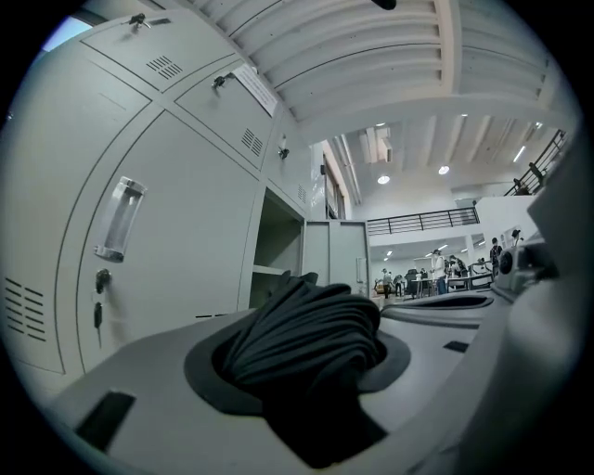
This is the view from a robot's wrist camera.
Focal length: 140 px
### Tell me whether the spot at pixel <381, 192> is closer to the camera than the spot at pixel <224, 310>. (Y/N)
N

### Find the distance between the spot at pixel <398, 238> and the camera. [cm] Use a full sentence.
The camera depth at the spot at pixel <398, 238> is 495.8 cm.

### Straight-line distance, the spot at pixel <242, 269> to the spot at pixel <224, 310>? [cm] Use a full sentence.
The actual distance between the spot at pixel <242, 269> and the spot at pixel <224, 310> is close to 8.7 cm.

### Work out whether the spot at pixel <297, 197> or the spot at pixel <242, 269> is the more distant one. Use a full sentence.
Comparing the spot at pixel <297, 197> with the spot at pixel <242, 269>, the object at greater depth is the spot at pixel <297, 197>.

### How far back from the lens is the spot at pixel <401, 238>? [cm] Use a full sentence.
The camera is separated from the spot at pixel <401, 238> by 490.3 cm.

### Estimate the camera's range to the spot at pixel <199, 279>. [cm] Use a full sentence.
Relative to the camera, the spot at pixel <199, 279> sits at a depth of 19.3 cm.

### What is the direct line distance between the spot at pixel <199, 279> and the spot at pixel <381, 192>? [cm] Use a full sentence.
In the real scene, the spot at pixel <199, 279> and the spot at pixel <381, 192> are separated by 666.8 cm, point to point.

